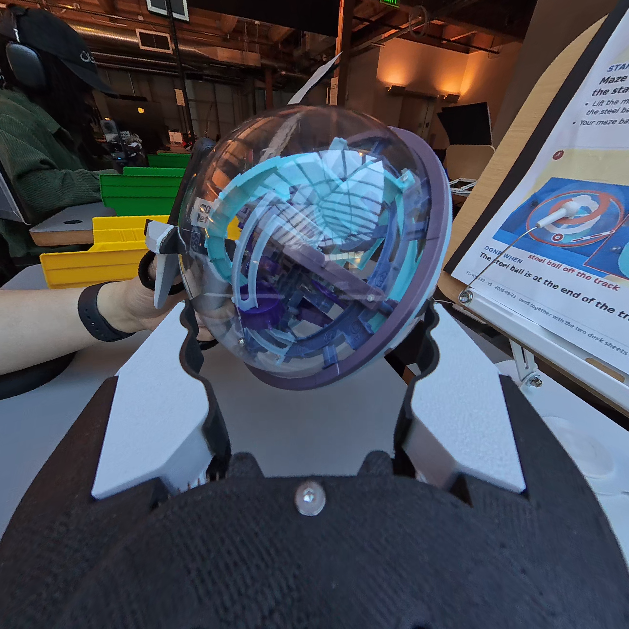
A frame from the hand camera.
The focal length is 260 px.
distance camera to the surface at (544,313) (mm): 191
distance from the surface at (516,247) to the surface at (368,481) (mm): 244
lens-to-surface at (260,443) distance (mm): 259
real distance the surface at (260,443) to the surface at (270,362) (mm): 171
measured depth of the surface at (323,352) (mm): 118
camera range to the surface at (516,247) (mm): 218
